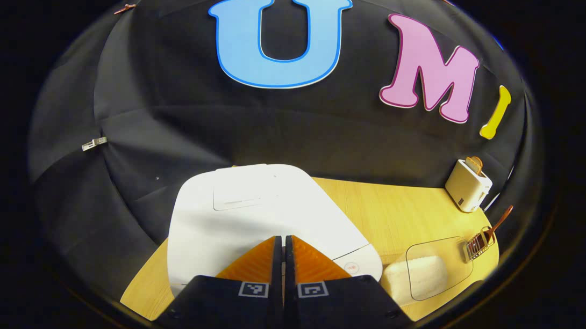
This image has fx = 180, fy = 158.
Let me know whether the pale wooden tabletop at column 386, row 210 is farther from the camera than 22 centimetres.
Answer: Yes.
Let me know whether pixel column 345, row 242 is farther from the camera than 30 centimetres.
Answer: No.
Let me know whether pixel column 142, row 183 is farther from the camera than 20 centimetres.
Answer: Yes.
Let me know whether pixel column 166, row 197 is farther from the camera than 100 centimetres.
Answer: No.
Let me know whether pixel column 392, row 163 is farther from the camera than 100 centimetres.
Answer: No.
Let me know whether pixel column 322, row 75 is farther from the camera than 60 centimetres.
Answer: No.
